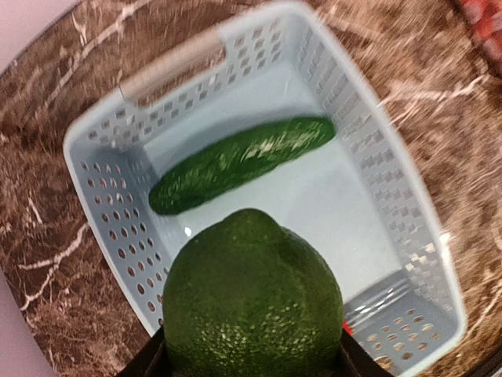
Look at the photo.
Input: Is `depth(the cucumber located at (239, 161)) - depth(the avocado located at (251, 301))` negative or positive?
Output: positive
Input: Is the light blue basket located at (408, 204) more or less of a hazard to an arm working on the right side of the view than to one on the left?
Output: more
